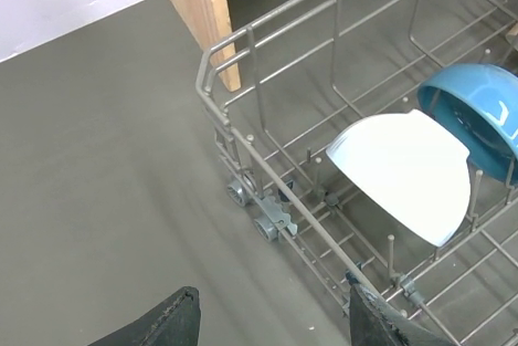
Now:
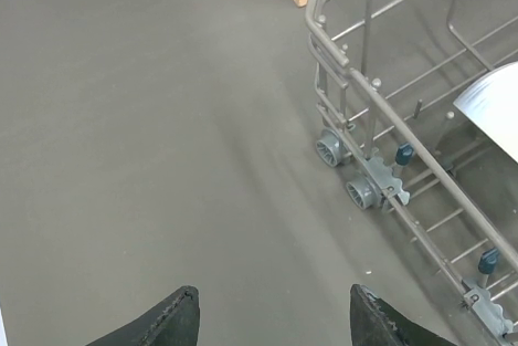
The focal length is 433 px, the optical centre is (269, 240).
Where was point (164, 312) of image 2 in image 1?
on the gripper
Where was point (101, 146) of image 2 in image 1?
[51, 228]
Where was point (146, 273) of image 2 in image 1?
hidden
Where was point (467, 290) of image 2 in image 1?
hidden
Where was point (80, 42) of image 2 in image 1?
[26, 130]
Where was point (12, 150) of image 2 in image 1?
out of view
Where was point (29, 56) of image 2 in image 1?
out of view
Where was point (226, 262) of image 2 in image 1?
hidden
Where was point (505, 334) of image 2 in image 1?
out of view
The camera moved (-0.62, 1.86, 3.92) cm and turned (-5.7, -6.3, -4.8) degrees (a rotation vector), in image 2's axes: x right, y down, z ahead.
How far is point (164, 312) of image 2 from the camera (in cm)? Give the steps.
Match in image 1: it moves with the camera, so can't triangulate
Estimated depth ~ 11.5 cm
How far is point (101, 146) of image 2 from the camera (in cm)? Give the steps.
Match in image 1: (51, 228)
Lens distortion: small
Without the rotation = (51, 228) rotated by (5.7, 6.3, 4.8) degrees = (109, 171)
Parallax in y = 171 - 146 = 25 px
Pixels from centre = 171 - 240 = -69 px
Depth = (focal length * move down - pixels from centre * move ahead) / parallax = (433 * 1.86 - (-69) * 3.92) / 25 = (805.38 - (-270.48)) / 25 = 1075.86 / 25 = 43.0 cm
